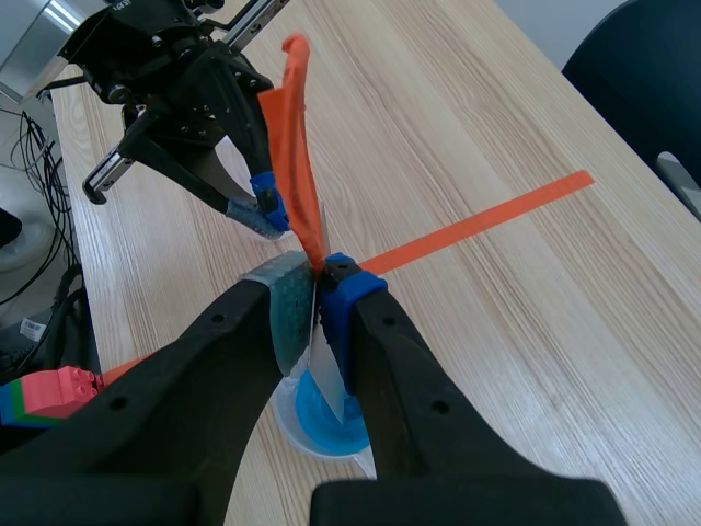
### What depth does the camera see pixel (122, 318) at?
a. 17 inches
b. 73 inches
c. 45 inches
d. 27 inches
a.

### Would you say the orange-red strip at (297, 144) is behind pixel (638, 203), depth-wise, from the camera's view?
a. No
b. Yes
a.

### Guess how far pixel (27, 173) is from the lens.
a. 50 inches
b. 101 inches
a.

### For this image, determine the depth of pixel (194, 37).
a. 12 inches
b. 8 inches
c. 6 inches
b.

